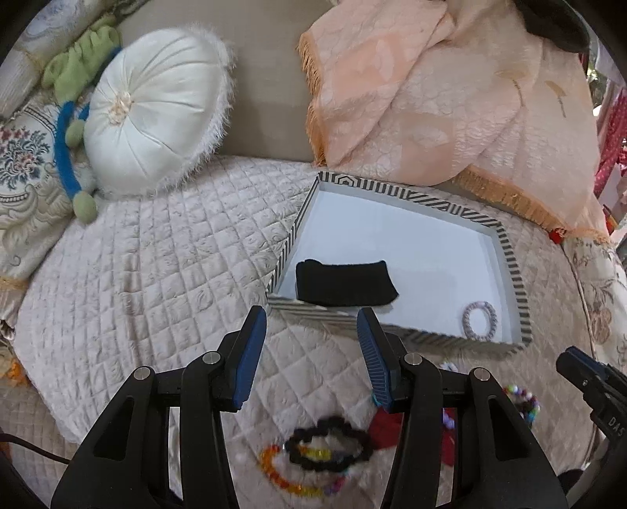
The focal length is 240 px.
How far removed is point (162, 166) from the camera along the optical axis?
1.124 feet

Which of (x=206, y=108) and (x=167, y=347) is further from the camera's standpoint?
(x=206, y=108)

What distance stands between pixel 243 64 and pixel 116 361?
540 mm

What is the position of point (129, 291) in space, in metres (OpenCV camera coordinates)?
(-0.239, 0.046, 0.253)

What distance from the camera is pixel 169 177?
1.188ft

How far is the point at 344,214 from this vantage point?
352 mm

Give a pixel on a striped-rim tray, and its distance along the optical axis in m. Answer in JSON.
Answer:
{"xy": [412, 196], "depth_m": 0.351}

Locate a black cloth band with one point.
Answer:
(345, 283)

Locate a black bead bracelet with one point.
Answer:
(325, 446)

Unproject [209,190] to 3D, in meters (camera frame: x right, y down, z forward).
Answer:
(-0.180, -0.118, 0.392)

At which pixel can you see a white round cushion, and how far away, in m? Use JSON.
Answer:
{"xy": [153, 114], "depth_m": 0.295}

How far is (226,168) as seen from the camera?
0.45 metres

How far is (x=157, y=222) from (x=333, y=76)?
375 mm

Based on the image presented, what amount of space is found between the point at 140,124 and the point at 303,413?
491mm

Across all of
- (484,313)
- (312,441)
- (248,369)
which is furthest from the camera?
(484,313)

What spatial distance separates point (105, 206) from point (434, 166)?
66.0 centimetres

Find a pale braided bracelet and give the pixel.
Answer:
[479, 318]

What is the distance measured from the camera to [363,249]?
1.025ft

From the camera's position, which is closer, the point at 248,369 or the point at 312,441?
the point at 248,369

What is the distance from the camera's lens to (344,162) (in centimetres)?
43.0

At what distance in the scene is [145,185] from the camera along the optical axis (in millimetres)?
355

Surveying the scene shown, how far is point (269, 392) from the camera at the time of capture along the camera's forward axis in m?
0.20

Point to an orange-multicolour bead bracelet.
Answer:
(290, 476)
